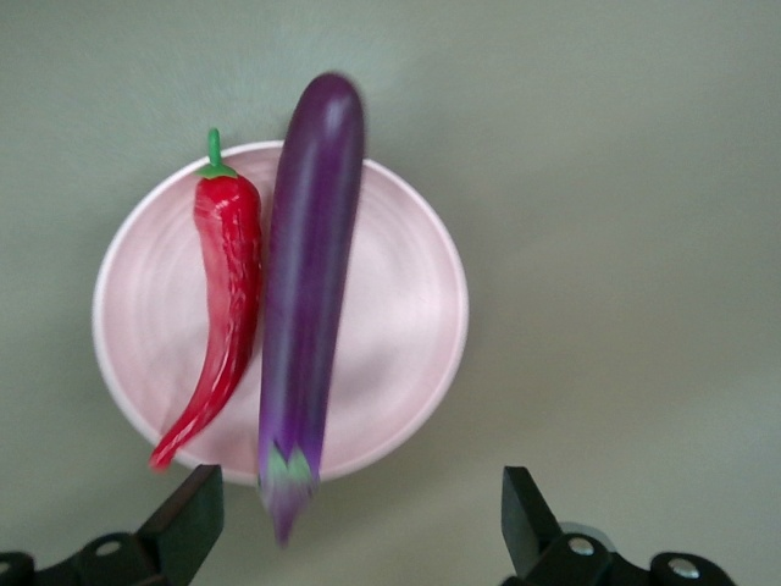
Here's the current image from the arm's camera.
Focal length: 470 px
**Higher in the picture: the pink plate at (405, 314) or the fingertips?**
the pink plate at (405, 314)

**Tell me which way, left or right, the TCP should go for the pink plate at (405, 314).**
right

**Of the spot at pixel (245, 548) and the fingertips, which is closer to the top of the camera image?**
the fingertips

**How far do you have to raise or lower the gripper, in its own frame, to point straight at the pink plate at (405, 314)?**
up: 0.041 m

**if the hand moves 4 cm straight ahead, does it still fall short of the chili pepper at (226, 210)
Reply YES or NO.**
YES

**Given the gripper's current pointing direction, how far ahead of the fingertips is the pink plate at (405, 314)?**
~0.130 m

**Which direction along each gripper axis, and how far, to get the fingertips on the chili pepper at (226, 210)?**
left: 0.073 m / up: 0.099 m / forward: 0.077 m

